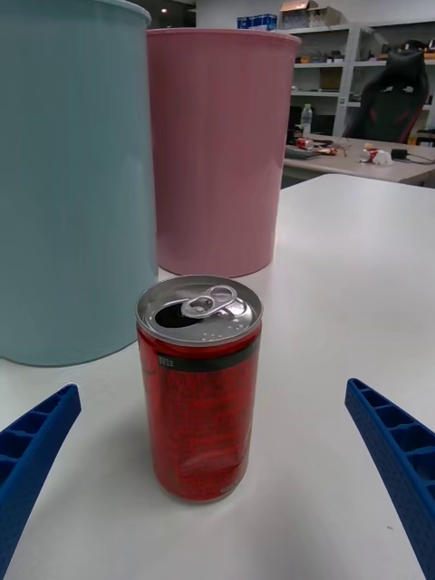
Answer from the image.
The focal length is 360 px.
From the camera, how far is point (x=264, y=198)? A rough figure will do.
It's 36 cm away.
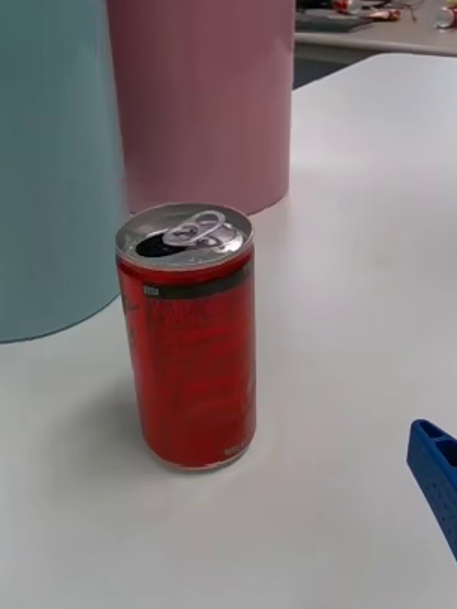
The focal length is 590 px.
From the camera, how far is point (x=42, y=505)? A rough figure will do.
It's 24 cm away.
